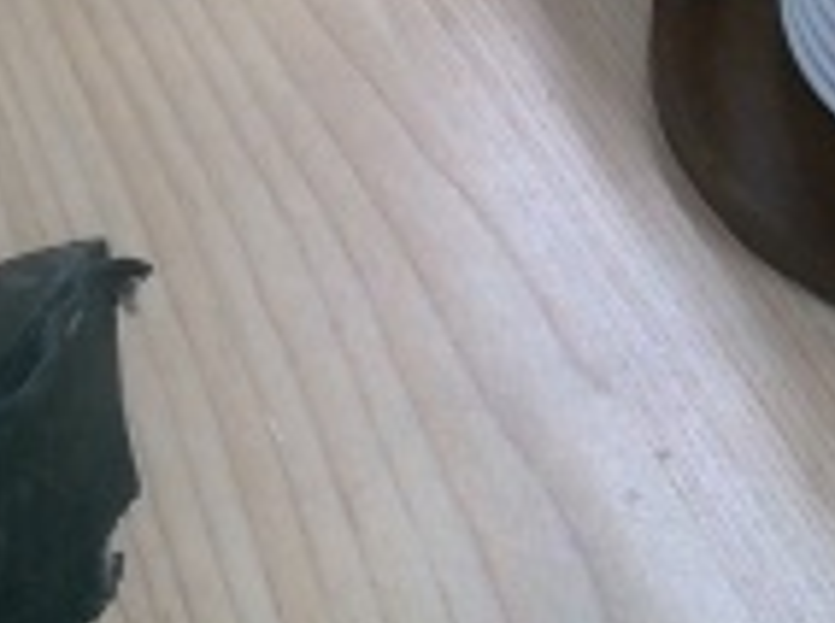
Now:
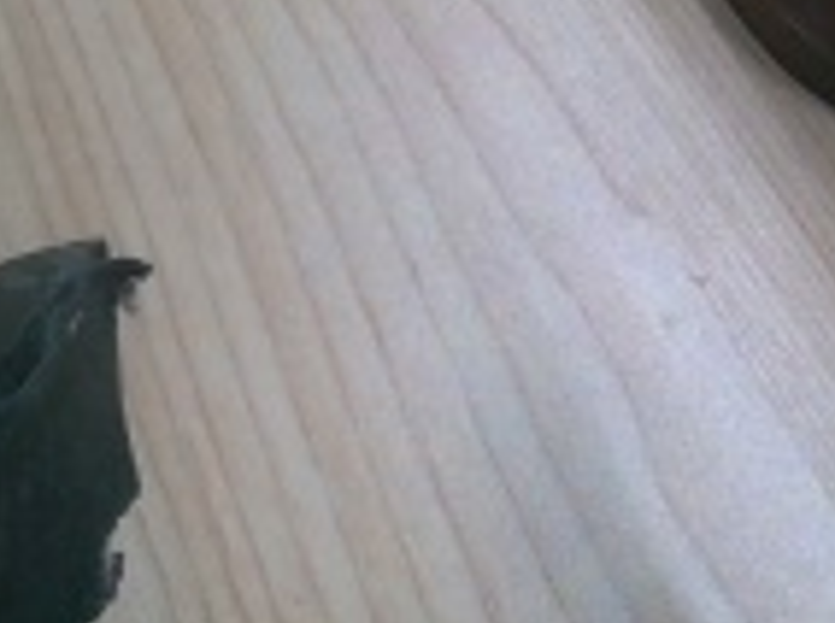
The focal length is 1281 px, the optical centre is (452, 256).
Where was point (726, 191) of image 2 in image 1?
[687, 365]
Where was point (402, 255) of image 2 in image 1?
[374, 433]
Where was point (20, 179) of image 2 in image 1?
hidden
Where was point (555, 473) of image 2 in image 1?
out of view
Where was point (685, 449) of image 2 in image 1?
out of view
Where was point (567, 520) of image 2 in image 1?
out of view
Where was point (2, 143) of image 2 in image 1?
out of view
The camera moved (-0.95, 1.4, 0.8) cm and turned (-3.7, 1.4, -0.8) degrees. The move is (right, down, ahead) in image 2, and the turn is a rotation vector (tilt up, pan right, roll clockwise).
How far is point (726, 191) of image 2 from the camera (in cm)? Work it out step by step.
Same point in image 1: (687, 365)
Lens distortion: small
Corrected for the turn = (687, 365) rotated by (3.7, -1.4, 0.8) degrees = (653, 285)
Shift in y = 285 - 191 = 94 px
Pixels from centre = 285 - 256 = 29 px
Depth = (focal length × move down - pixels from centre × move ahead) / shift = (1281 × 1.4 - 29 × 0.8) / 94 = (1793.4 - 23.2) / 94 = 1770.2 / 94 = 18.8 cm
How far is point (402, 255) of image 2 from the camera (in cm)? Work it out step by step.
Same point in image 1: (374, 433)
Lens distortion: small
Corrected for the turn = (374, 433) rotated by (3.7, -1.4, 0.8) degrees = (341, 348)
Shift in y = 348 - 255 = 93 px
Pixels from centre = 348 - 256 = 92 px
Depth = (focal length × move down - pixels from centre × move ahead) / shift = (1281 × 1.4 - 92 × 0.8) / 93 = (1793.4 - 73.6) / 93 = 1719.8 / 93 = 18.5 cm
